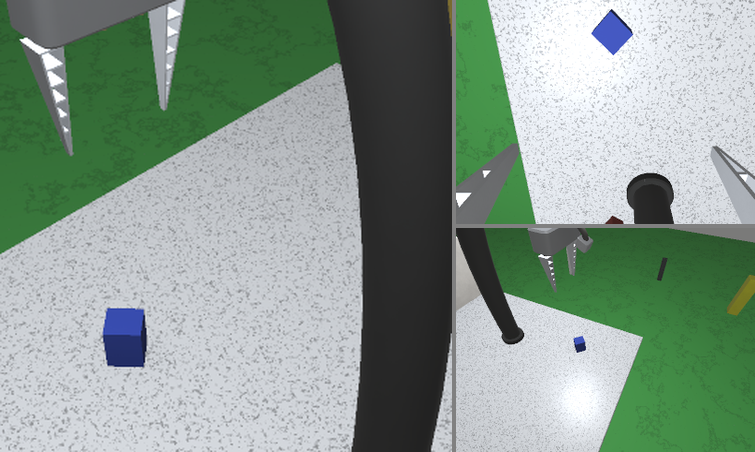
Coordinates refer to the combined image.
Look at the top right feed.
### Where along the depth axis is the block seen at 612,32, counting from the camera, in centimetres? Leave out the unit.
36.2

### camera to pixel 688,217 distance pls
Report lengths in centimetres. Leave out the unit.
54.6

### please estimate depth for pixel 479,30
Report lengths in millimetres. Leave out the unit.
1241

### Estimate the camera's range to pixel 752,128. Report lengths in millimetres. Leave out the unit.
463

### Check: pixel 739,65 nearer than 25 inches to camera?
Yes.

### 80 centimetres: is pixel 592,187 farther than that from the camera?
No.

